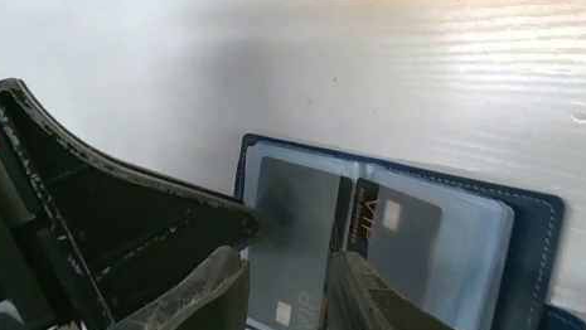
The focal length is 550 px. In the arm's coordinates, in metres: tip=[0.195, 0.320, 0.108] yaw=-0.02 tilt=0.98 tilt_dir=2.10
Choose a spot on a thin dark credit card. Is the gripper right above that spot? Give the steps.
Thin dark credit card: pixel (304, 194)
Going straight down, the gripper lands at: (420, 226)
Offset right in the picture ≈ -0.064 m
Offset up in the picture ≈ 0.009 m
Picture right, in the arm's axes = (cos(yaw), sin(yaw)) = (cos(-0.02), sin(-0.02)) = (1.000, -0.020)
Picture up, in the arm's axes = (-sin(yaw), cos(yaw)) = (0.020, 1.000)
Move = offset right × picture right + offset up × picture up = -0.064 × (1.000, -0.020) + 0.009 × (0.020, 1.000) = (-0.064, 0.010) m
Target = tip + move = (0.195, 0.320) + (-0.064, 0.010) = (0.131, 0.330) m
Length of the move = √((-0.064)² + 0.010²) = 0.065 m
Lined up (within 0.02 m)? 0.065 ≥ 0.02, so no
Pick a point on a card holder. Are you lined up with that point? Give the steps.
Card holder: pixel (531, 324)
Going straight down, the gripper lands at: (420, 226)
Offset right in the picture ≈ 0.042 m
Offset up in the picture ≈ -0.034 m
Picture right, in the arm's axes = (cos(yaw), sin(yaw)) = (cos(-0.02), sin(-0.02)) = (1.000, -0.020)
Picture up, in the arm's axes = (-sin(yaw), cos(yaw)) = (0.020, 1.000)
Move = offset right × picture right + offset up × picture up = 0.042 × (1.000, -0.020) + (-0.034) × (0.020, 1.000) = (0.041, -0.035) m
Target = tip + move = (0.195, 0.320) + (0.041, -0.035) = (0.236, 0.285) m
Length of the move = √(0.041² + (-0.035)²) = 0.054 m
Lined up (within 0.02 m)? 0.054 ≥ 0.02, so no
